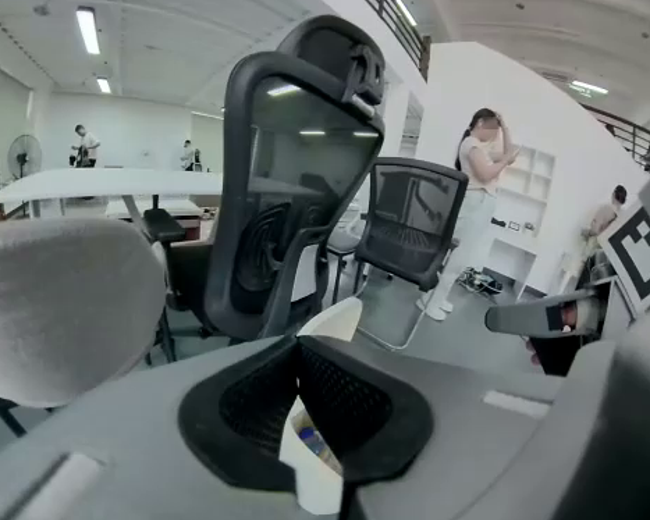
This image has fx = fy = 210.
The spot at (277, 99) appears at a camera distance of 288 mm.
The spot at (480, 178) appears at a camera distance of 1183 mm.
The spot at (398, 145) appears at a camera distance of 2680 mm.
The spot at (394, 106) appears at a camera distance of 2467 mm.
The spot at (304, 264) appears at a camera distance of 557 mm.
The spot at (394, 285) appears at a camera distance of 1960 mm.
